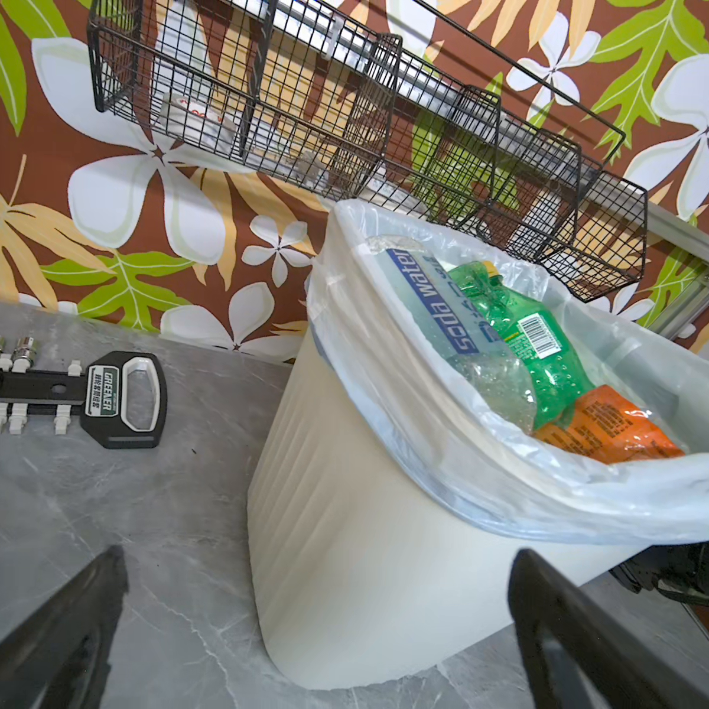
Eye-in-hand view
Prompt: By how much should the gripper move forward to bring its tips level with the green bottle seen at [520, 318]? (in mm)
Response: approx. 211 millimeters

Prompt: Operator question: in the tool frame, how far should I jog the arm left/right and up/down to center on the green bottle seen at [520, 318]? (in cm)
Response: 15.6 centimeters right, then 2.5 centimeters down

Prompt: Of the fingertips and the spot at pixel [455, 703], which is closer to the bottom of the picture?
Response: the spot at pixel [455, 703]

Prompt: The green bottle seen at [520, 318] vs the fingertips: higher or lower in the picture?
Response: higher

